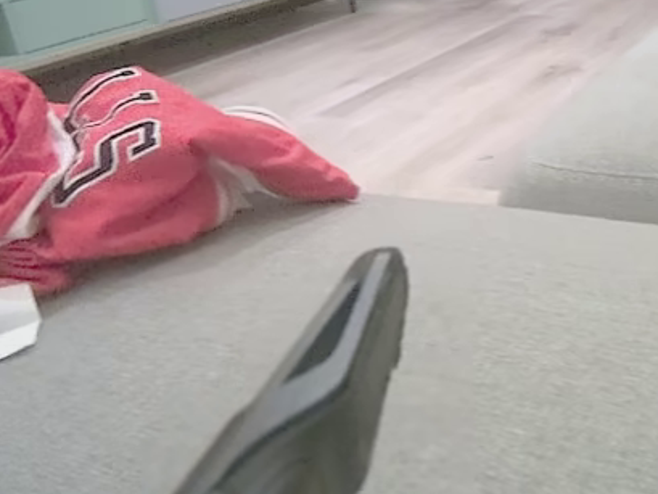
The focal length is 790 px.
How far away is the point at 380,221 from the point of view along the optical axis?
513 millimetres

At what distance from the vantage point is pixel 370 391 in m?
0.093

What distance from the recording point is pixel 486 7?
123.00 inches

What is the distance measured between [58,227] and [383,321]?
1.342 feet

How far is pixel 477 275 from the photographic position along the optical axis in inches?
16.07

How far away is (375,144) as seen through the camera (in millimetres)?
1796

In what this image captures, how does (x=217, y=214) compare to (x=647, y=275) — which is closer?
(x=647, y=275)

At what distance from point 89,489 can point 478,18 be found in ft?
9.432

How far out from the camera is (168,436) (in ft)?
1.125

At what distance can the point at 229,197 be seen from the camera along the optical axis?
54.5 cm

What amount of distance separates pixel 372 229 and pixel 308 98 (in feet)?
5.861

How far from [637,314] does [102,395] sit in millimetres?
237

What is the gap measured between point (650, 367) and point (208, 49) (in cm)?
290.3

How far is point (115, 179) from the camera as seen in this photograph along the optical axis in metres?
0.490

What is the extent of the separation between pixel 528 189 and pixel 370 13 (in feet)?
9.128

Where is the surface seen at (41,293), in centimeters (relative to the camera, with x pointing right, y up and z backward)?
(-15.0, -2.4, -48.6)

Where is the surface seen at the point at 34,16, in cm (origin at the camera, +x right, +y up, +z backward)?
(-76.3, 62.0, -236.8)

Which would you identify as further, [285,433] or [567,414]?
[567,414]

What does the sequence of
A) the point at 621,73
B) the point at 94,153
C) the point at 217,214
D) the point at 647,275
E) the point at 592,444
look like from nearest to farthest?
the point at 592,444, the point at 647,275, the point at 94,153, the point at 217,214, the point at 621,73

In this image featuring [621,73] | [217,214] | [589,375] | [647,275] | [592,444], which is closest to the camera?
[592,444]

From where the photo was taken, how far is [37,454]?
1.168ft

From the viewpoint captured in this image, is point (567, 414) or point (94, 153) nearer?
point (567, 414)

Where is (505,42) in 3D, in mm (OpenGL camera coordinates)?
(557, 664, -2502)
